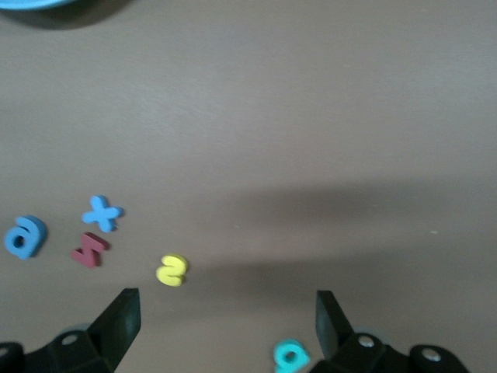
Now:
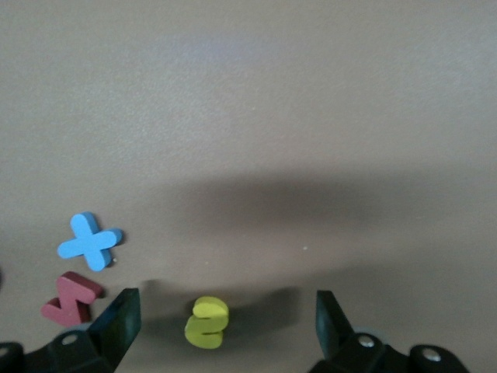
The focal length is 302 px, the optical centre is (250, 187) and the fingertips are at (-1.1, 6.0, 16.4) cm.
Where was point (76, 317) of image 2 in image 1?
[91, 260]
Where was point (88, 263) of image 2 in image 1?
[100, 227]
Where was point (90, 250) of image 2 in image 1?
[101, 219]
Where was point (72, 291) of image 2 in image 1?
[90, 243]
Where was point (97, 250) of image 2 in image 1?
[106, 219]
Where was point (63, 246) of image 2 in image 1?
[84, 215]
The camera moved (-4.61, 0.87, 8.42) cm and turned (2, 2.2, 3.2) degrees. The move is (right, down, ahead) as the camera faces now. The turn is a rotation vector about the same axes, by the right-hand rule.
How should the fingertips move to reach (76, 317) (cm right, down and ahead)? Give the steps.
Match in image 1: (91, 260)
Lens distortion: small
Without the rotation = (91, 260) rotated by (-2, -2.2, -3.2) degrees = (79, 282)
Shift in y = 282 − 317 = -35 px
Pixels from centre = 282 − 187 = 95 px
Depth = (focal length × move down − pixels from centre × move ahead) / shift = (302 × 0.87 − 95 × 8.42) / (-35) = (262.74 − 799.9) / (-35) = -537.16 / (-35) = 15.3 cm
Right of the camera = (x − centre x) × depth / focal length = (76 − 250) × 15.3 / 302 = -8.8 cm
Down from the camera = (y − centre y) × depth / focal length = (317 − 187) × 15.3 / 302 = 6.6 cm
Offset = (right, down, depth) − fingertips = (-8.8, 6.6, 15.3) − (-1.1, 6.0, 16.4) = (-7.7, 0.6, -1.1) cm
Between the fingers? no
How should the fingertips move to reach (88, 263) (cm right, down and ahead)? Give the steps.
Match in image 1: (100, 227)
Lens distortion: small, but the parallax is too slight for a reliable depth
Depth by eye ≈ 15.1 cm
Right of the camera = (x − centre x) × depth / focal length = (88 − 250) × 15.1 / 302 = -8.1 cm
Down from the camera = (y − centre y) × depth / focal length = (263 − 187) × 15.1 / 302 = 3.8 cm
Offset = (right, down, depth) − fingertips = (-8.1, 3.8, 15.1) − (-1.1, 6.0, 16.4) = (-7.0, -2.2, -1.3) cm
Between the fingers? no
